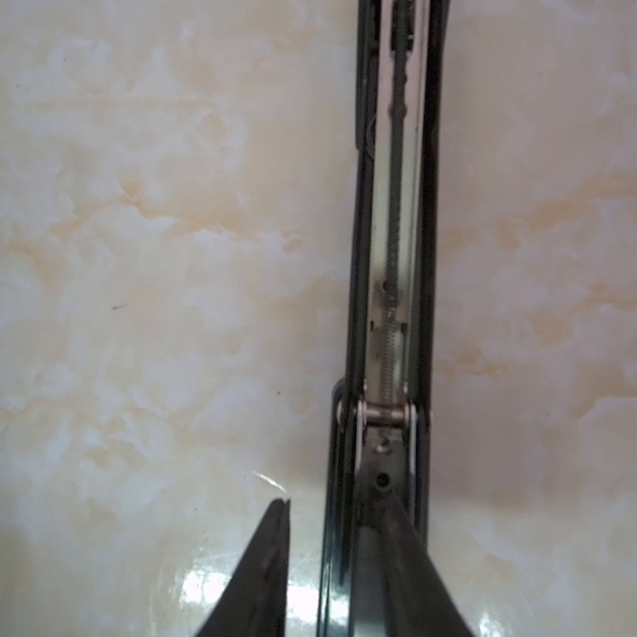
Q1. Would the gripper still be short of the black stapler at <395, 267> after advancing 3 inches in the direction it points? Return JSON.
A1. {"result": false}

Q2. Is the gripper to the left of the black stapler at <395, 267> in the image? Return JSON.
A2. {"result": true}

